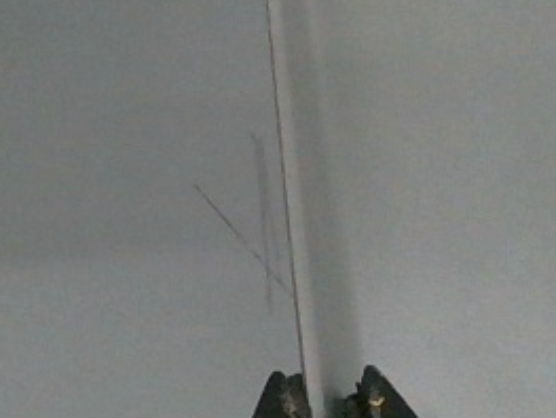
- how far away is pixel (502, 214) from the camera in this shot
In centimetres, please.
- It's 12.6 centimetres away.
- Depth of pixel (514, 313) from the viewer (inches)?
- Roughly 4.6 inches.
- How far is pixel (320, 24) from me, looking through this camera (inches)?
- Around 5.8 inches.
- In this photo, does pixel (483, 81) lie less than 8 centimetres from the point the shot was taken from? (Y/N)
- N
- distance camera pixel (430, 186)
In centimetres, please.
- Estimated at 12.8 centimetres.
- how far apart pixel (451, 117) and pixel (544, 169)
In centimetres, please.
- Looks like 1.7 centimetres.
